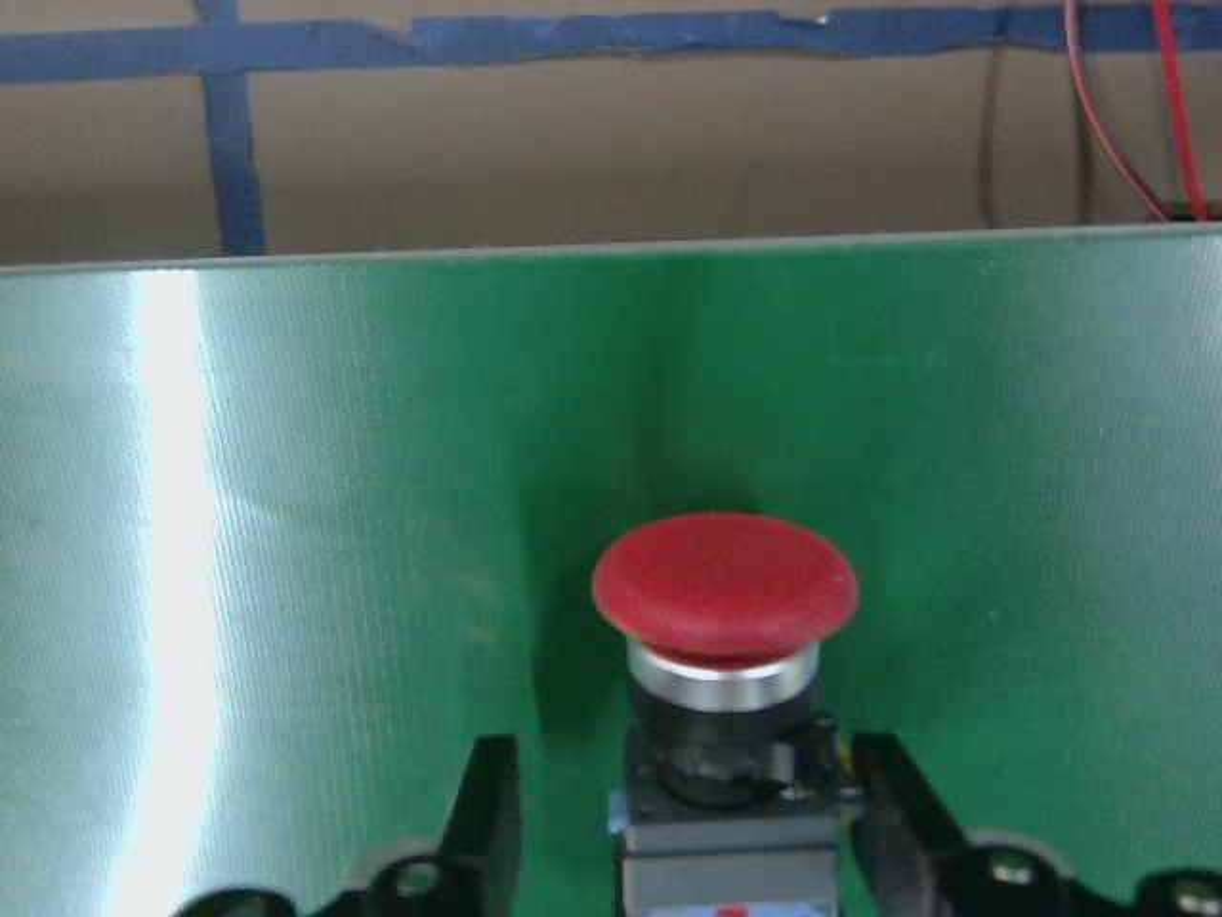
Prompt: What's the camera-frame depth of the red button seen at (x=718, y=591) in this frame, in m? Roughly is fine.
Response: Measured from the camera, the red button seen at (x=718, y=591) is 0.12 m away.

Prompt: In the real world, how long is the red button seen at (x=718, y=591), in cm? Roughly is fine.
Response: Measured end to end, the red button seen at (x=718, y=591) is approximately 4 cm.

